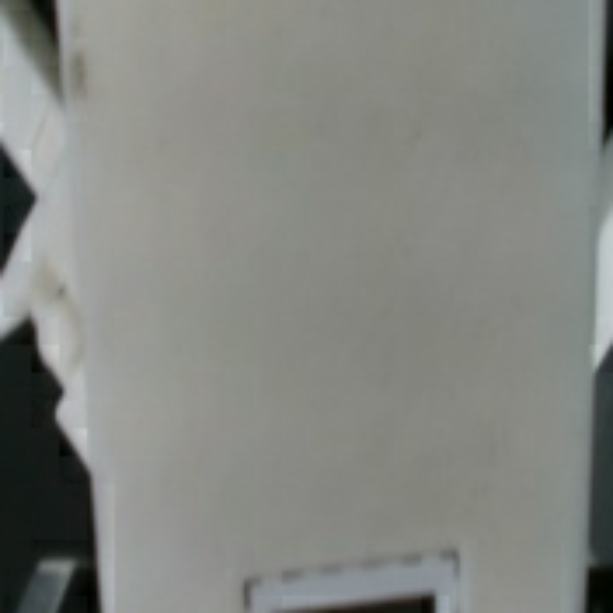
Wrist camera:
### Tell me the distance from the viewpoint to pixel x=604, y=113. Round it.
22 cm

### is pixel x=74, y=541 closer than 50 cm to the camera
yes

### camera to pixel x=5, y=363 distance pls
Round it.
24 cm

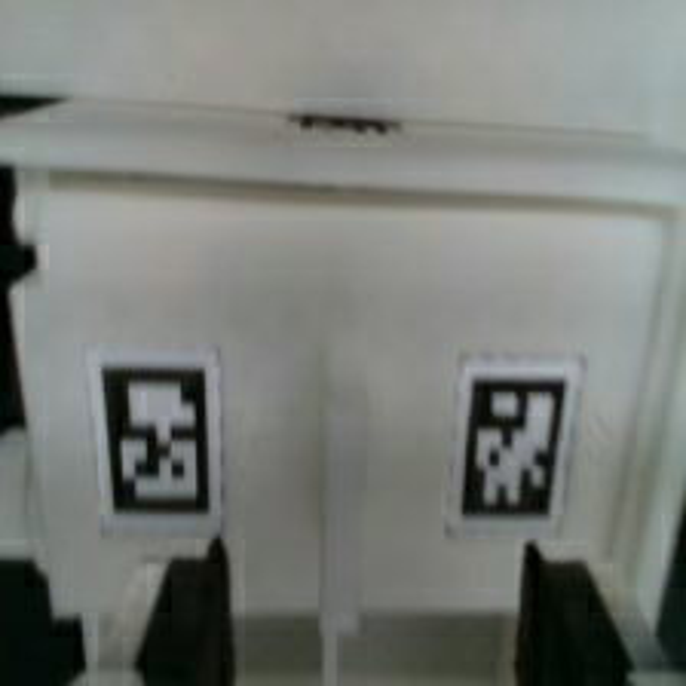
### Tell me the distance from the viewpoint to pixel x=362, y=549. Round it.
11 cm

### is pixel x=87, y=552 closer than 8.4 cm to the camera
no

### camera to pixel x=289, y=114 distance pls
Round it.
12 cm

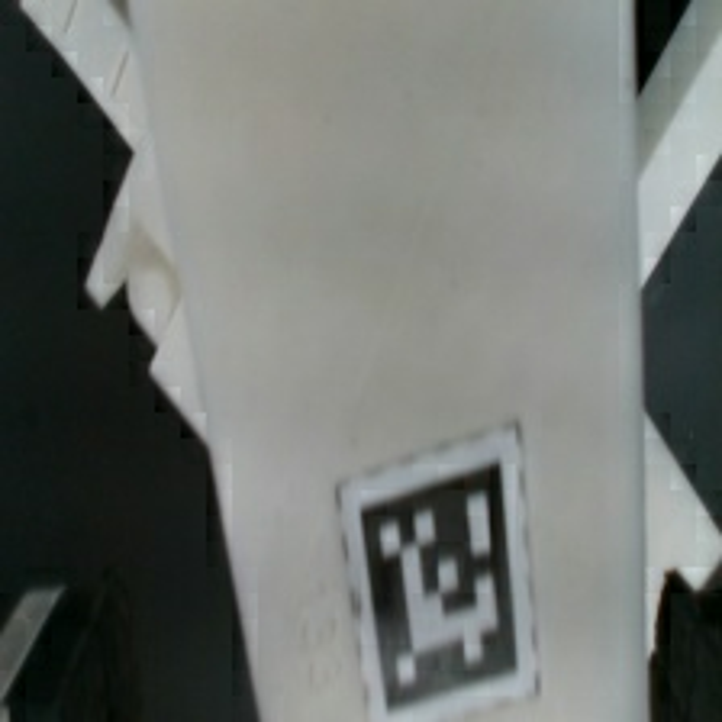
### Tell me the distance from the viewpoint to pixel x=675, y=46. Round it.
21 cm

### is pixel x=585, y=449 closer than 12 cm to the camera
yes

### camera to pixel x=649, y=249 distance pls
Round it.
21 cm

